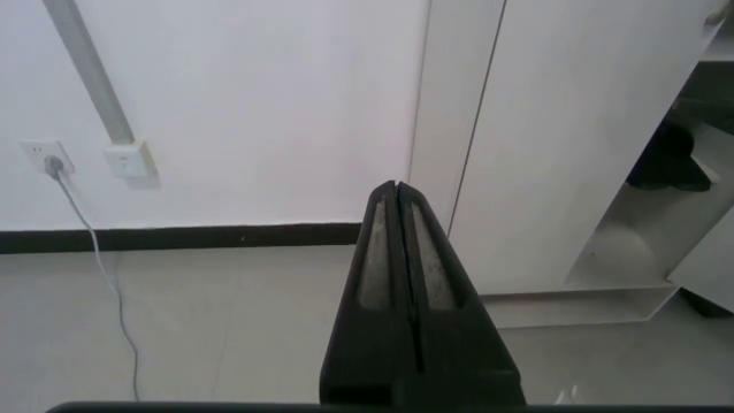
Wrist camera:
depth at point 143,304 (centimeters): 68.6
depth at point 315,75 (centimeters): 57.4
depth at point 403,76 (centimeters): 58.1
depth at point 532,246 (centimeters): 53.4
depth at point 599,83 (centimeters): 37.1
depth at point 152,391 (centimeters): 58.6
